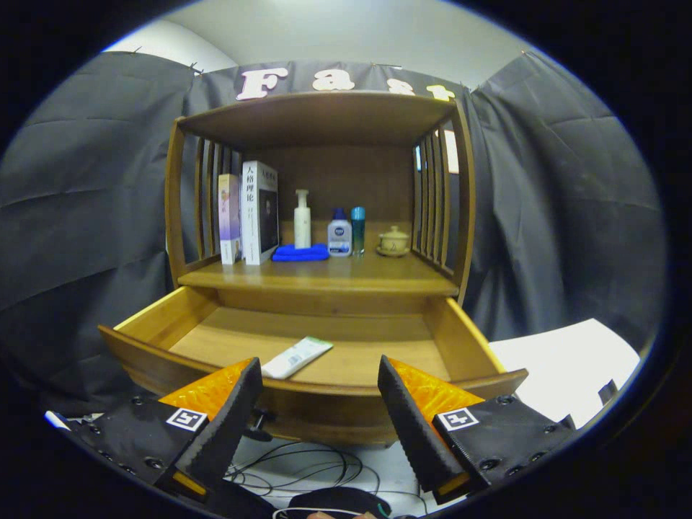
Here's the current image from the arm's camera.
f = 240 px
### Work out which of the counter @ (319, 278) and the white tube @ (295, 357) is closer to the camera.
white tube

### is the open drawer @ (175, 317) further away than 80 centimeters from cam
No.

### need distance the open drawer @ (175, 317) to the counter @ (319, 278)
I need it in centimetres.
29.1

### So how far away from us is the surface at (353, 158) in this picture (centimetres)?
65.2

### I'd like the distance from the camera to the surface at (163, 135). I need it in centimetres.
69.9

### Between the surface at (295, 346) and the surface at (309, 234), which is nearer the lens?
surface at (295, 346)

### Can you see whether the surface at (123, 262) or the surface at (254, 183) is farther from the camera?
surface at (123, 262)

